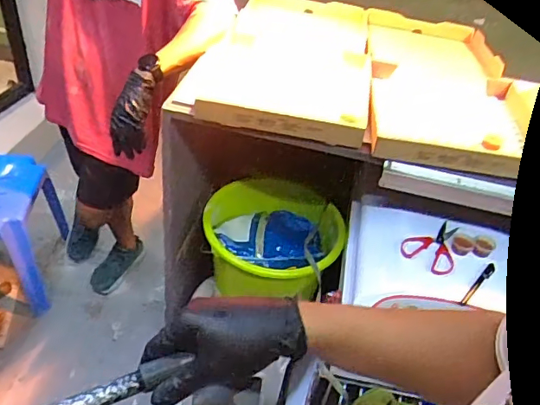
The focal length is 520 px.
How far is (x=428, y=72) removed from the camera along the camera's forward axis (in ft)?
4.06

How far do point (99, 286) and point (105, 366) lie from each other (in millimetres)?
303

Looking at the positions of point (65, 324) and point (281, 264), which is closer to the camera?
point (281, 264)

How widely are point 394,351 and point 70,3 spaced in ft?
3.55

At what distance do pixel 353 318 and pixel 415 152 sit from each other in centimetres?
49.4

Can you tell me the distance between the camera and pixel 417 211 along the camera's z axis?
1.10 m

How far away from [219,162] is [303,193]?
0.25 meters

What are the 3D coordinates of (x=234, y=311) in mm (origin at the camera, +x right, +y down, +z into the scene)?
(-32, 97, 458)

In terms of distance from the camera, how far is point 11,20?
2330 millimetres

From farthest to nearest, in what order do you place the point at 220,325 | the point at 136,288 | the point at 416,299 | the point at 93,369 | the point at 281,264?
the point at 136,288, the point at 93,369, the point at 281,264, the point at 416,299, the point at 220,325

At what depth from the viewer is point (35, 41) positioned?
2424 millimetres

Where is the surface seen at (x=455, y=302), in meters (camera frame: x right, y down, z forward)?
(0.326, 0.176, 0.905)

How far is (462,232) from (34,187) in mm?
1460

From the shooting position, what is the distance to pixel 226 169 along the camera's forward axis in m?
1.33

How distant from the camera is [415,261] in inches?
38.21

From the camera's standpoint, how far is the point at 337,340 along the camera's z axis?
46.6 centimetres

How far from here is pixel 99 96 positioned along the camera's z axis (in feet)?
5.03

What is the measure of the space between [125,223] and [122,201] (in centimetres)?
11.3

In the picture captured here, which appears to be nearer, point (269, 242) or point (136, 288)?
point (269, 242)

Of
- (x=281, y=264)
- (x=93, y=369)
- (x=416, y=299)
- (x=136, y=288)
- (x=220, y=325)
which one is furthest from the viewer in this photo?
(x=136, y=288)

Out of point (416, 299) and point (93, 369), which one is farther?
point (93, 369)

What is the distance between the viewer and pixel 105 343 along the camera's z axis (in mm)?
1803

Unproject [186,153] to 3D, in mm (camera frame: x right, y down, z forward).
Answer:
(-178, -104, 1101)
